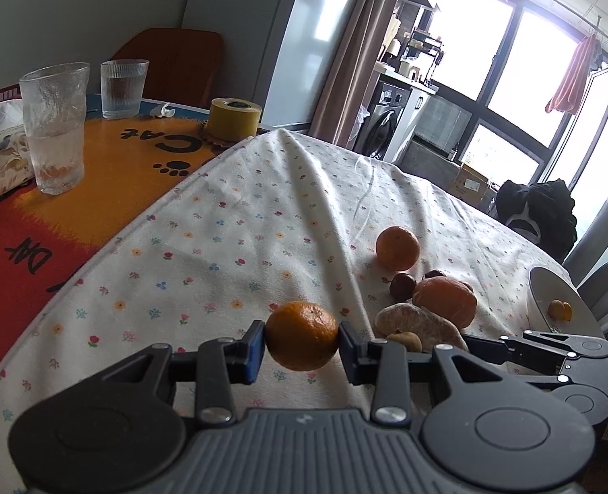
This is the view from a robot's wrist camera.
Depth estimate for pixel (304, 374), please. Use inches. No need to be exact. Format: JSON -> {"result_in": 7}
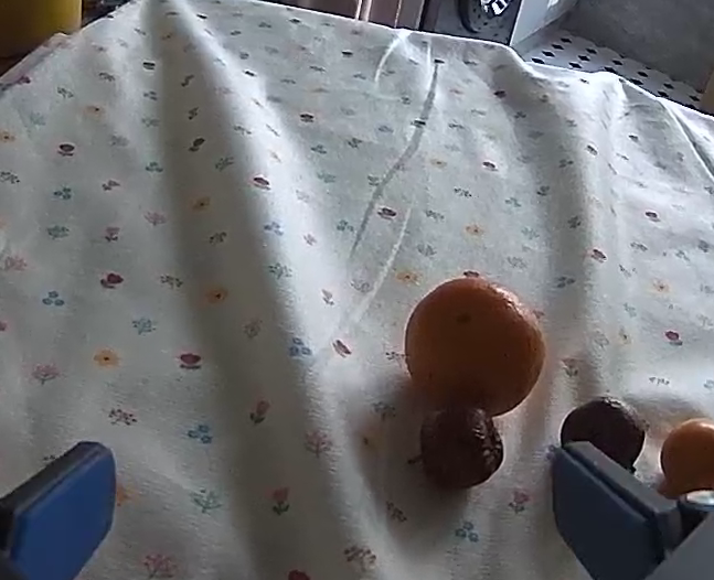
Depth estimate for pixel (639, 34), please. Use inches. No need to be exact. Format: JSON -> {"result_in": 102}
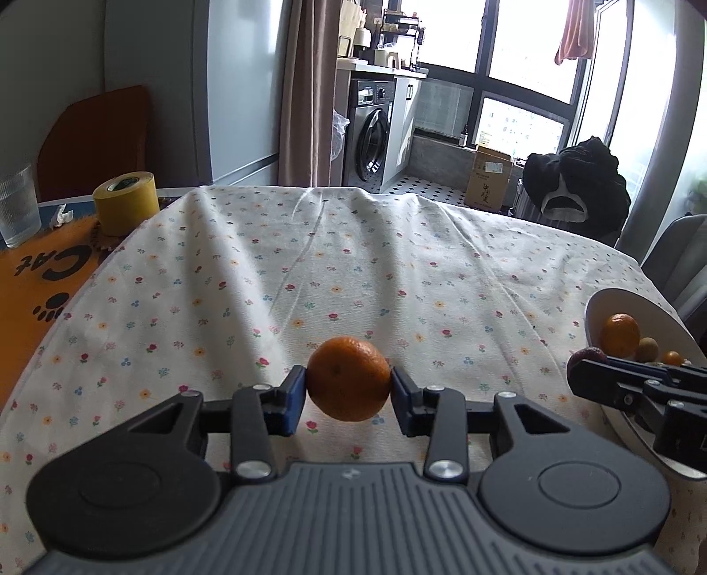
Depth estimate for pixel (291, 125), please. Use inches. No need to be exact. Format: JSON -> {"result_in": 39}
